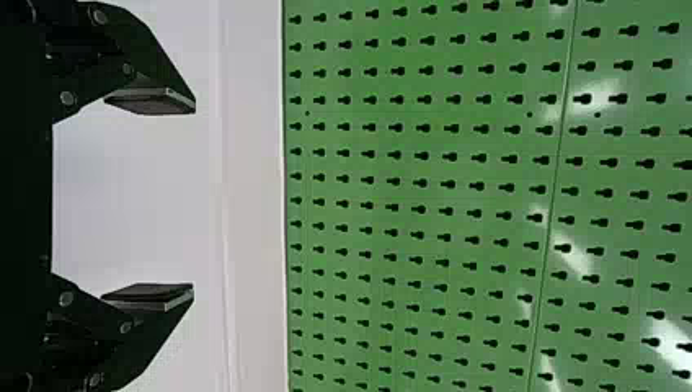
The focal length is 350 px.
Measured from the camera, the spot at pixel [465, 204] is 0.628 m away.
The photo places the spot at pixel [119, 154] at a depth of 0.352 m.
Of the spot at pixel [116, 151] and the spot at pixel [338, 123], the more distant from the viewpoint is the spot at pixel [338, 123].
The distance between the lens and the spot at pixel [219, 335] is 0.541 m.
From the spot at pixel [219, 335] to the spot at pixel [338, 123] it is 0.419 m.
